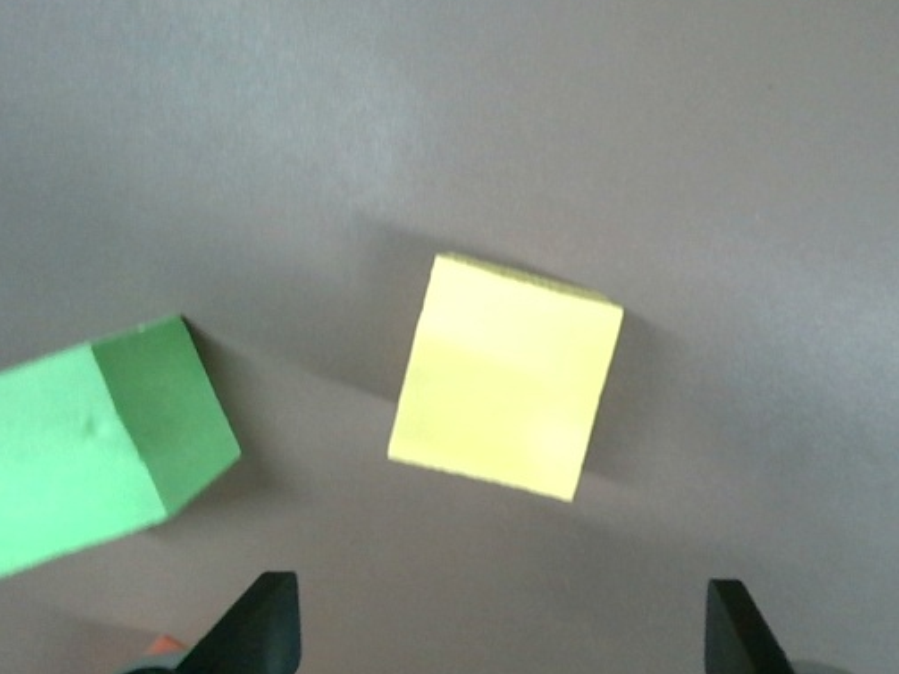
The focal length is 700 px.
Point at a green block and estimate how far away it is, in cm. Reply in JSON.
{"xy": [95, 444], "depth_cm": 21.1}
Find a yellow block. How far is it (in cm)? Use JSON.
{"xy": [506, 378], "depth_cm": 21.2}
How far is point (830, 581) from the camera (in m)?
0.30
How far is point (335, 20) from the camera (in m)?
0.25
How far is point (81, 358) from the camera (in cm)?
20.8
